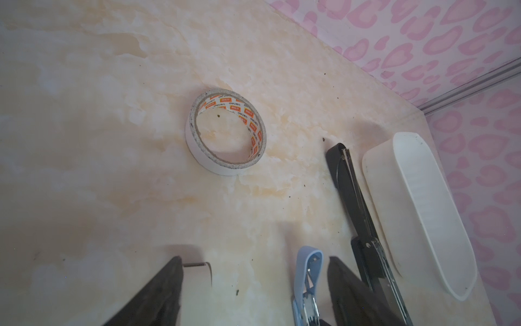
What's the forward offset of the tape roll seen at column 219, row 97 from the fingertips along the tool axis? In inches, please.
6.3 inches in the pointing direction.

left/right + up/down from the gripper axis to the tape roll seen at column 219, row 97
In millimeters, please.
Go 37 millimeters left and 55 millimeters up.

